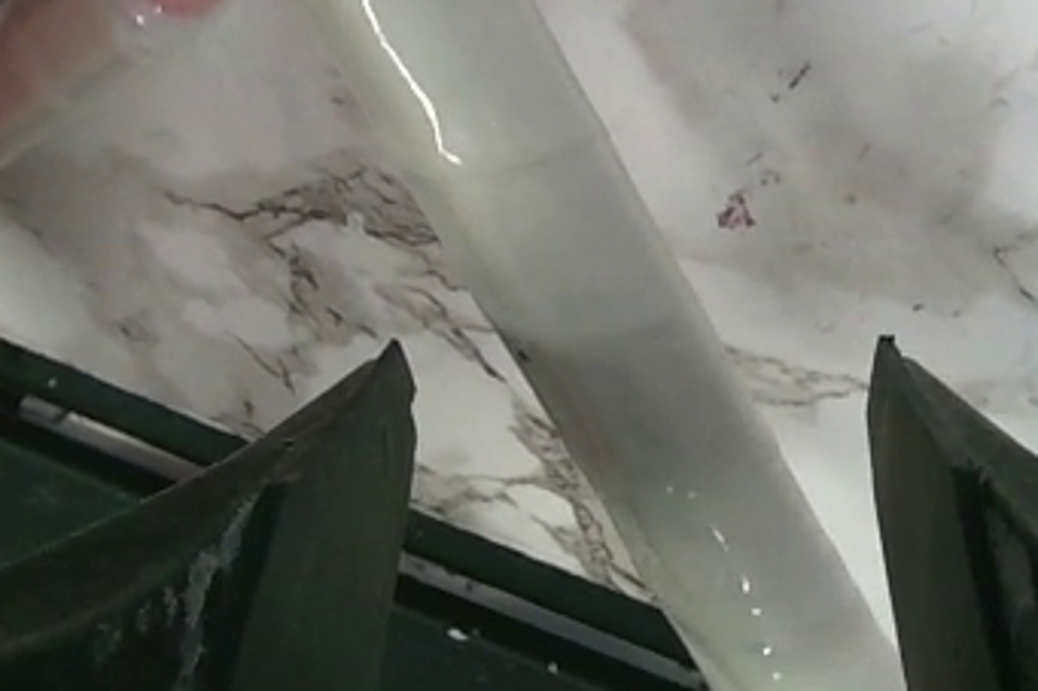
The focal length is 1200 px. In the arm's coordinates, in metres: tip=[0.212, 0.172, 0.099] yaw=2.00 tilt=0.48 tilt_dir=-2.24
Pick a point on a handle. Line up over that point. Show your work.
Handle: at (634, 369)
Spot straight below the gripper: (638, 381)
Gap right in the picture ≈ 0.000 m
Gap up in the picture ≈ 0.001 m
Picture right, in the arm's axes = (cos(yaw), sin(yaw)) = (cos(2.00), sin(2.00)) = (-0.416, 0.909)
Picture up, in the arm's axes = (-sin(yaw), cos(yaw)) = (-0.909, -0.416)
Move = gap right * picture right + gap up * picture up = 0.000 * (-0.416, 0.909) + 0.001 * (-0.909, -0.416) = (-0.001, 0.000) m
New position = tip + move = (0.212, 0.172) + (-0.001, 0.000) = (0.211, 0.172) m
Distance to move = sqrt((-0.001)^2 + 0.000^2) = 0.001 m
Lined up before moving (within 0.02 m)? 0.001 < 0.02, so yes
